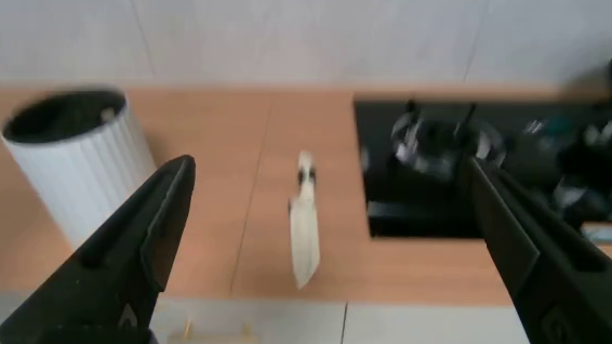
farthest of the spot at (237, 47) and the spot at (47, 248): spot at (237, 47)
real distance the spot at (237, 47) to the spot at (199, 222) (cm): 46.7
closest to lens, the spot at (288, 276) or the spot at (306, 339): spot at (288, 276)
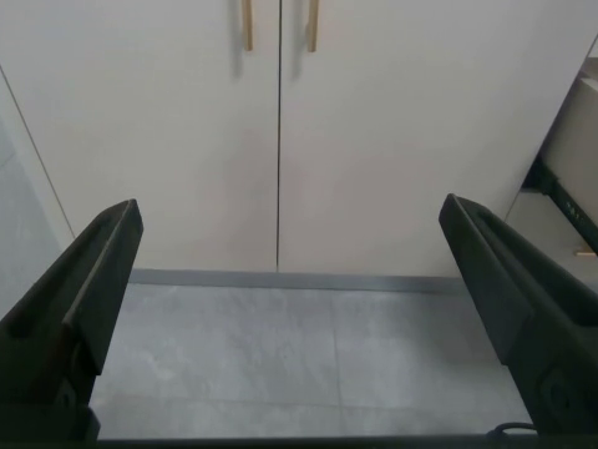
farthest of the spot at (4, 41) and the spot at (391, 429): spot at (391, 429)
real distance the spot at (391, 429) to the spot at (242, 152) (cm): 56.9
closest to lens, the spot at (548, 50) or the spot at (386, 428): spot at (548, 50)
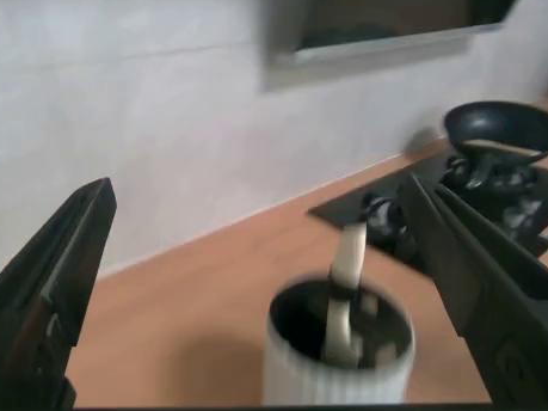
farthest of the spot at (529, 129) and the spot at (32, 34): spot at (529, 129)
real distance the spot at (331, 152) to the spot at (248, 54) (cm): 40.9
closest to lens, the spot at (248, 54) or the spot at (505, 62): spot at (248, 54)
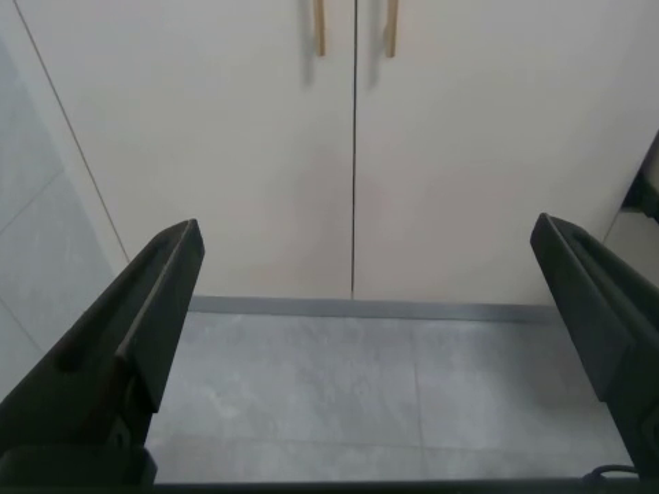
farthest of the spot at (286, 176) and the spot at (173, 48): spot at (286, 176)
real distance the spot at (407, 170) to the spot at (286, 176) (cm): 18.1
